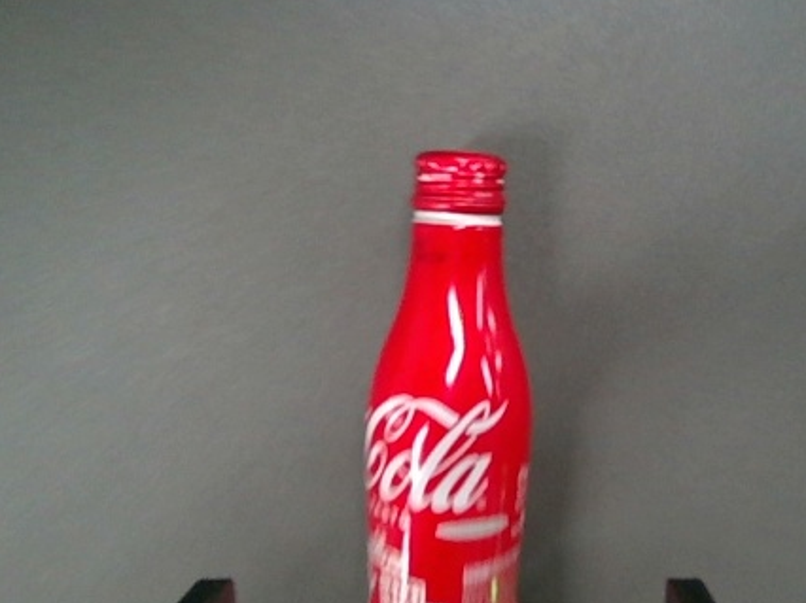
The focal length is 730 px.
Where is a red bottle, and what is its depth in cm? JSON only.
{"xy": [449, 416], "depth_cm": 20.5}
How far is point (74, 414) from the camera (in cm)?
25.7
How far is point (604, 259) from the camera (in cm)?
24.8
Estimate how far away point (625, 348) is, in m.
0.25
